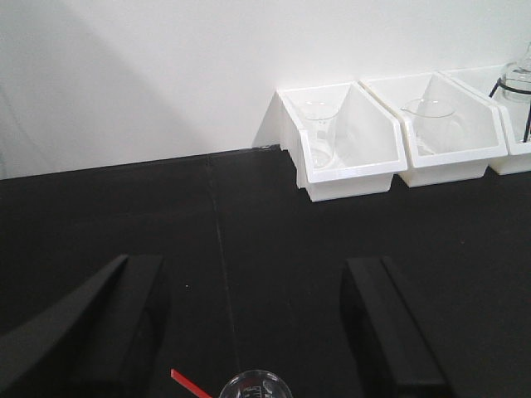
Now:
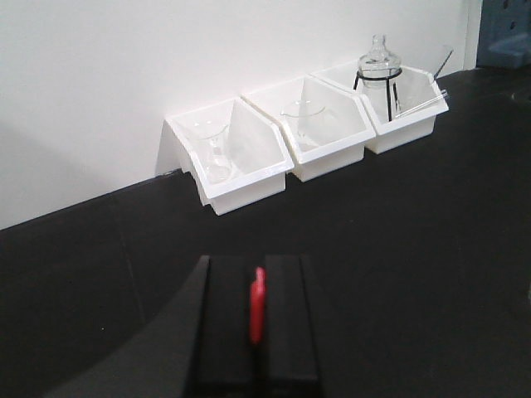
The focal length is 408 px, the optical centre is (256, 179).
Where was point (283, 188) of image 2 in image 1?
[386, 189]
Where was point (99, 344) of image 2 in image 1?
[180, 301]
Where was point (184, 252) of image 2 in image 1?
[273, 231]
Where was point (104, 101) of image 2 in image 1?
[223, 62]
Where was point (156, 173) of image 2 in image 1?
[253, 145]
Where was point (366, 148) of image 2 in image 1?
[489, 165]
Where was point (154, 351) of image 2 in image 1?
on the gripper
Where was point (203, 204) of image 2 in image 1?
[299, 186]
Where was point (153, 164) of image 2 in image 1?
[253, 135]
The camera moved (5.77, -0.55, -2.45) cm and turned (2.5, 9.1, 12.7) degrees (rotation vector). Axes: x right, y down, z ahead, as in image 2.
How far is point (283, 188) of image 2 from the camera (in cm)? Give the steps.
Same point in image 1: (386, 189)
Lens distortion: small
Corrected for the turn = (386, 189) rotated by (-2.5, -9.1, -12.7) degrees = (319, 185)
Parallax in x = 319 - 283 = 36 px
Pixels from centre = 319 - 256 = 63 px
Depth = (focal length × move right - pixels from centre × move ahead) / parallax = (408 × 5.77 - 63 × (-2.45)) / 36 = (2354.16 - (-154.35)) / 36 = 2508.51 / 36 = 69.7 cm
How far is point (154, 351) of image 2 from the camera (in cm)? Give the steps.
Same point in image 1: it moves with the camera, so can't triangulate
Depth by eye ≈ 7.4 cm
